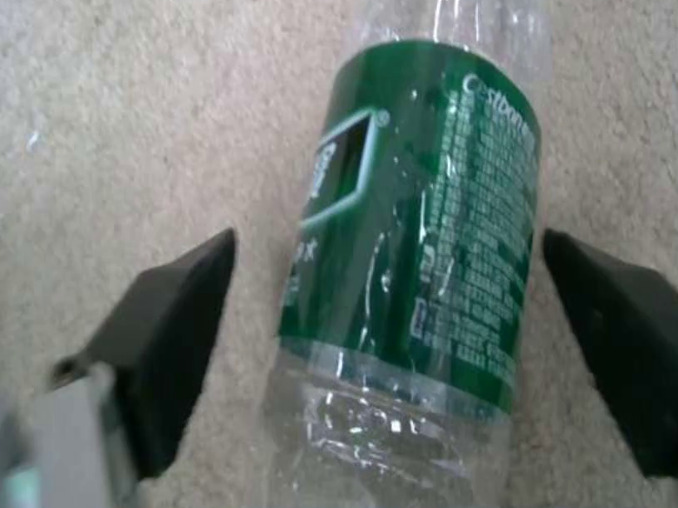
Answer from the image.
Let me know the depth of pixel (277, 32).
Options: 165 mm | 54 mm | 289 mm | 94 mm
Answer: 165 mm
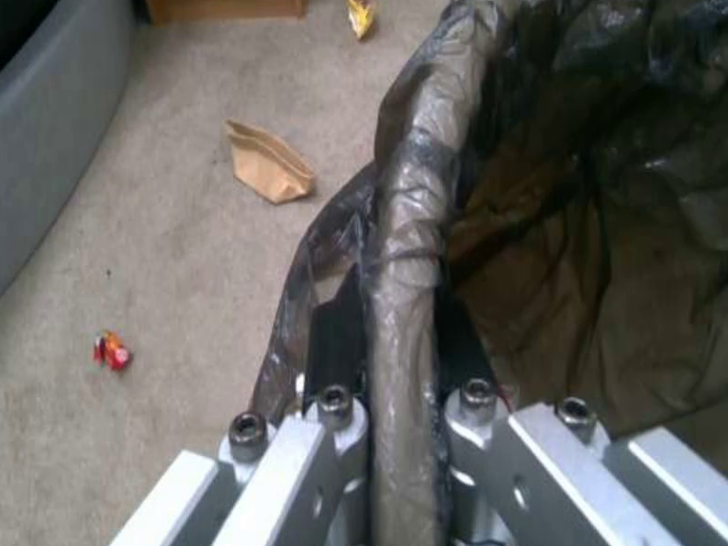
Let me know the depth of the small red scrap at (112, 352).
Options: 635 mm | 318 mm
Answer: 635 mm
